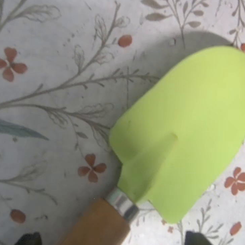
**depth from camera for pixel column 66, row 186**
11.4cm

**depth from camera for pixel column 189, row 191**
12.3cm

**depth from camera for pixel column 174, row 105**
11.3cm

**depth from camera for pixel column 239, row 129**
13.0cm

